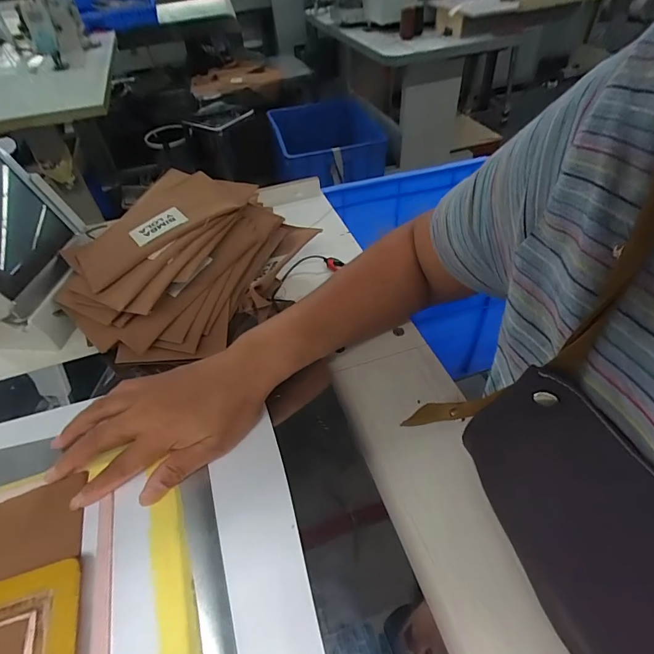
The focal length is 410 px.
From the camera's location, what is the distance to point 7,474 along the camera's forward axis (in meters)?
0.346

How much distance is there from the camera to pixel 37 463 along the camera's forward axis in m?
0.351

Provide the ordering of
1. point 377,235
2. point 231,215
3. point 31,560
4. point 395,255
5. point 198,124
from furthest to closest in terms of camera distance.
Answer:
point 198,124
point 377,235
point 231,215
point 395,255
point 31,560

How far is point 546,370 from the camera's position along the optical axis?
0.672ft

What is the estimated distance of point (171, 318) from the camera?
1.340 ft

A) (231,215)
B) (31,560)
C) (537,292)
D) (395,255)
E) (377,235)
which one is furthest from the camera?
(377,235)

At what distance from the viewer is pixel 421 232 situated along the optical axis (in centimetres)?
39.9

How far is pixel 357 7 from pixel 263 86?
0.623 meters

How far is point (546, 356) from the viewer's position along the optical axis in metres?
0.236

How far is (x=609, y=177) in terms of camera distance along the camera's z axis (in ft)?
0.639

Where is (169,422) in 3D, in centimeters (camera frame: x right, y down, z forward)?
(-12.0, 7.3, 31.1)

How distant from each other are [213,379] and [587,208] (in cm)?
27.4

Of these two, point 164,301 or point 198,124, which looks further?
point 198,124

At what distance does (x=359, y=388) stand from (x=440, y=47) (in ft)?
6.125

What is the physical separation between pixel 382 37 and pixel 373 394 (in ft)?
7.095

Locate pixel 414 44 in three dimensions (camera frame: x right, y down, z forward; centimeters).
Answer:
(36.8, -118.1, 170.5)

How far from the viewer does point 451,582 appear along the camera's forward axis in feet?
0.917

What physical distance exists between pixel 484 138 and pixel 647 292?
101.41 inches

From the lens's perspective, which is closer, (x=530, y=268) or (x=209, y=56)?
(x=530, y=268)

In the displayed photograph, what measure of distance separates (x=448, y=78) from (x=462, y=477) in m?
2.019

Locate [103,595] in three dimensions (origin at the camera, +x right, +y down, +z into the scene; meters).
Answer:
(-0.149, 0.179, 0.272)

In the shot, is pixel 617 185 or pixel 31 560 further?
pixel 31 560

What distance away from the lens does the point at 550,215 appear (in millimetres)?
228
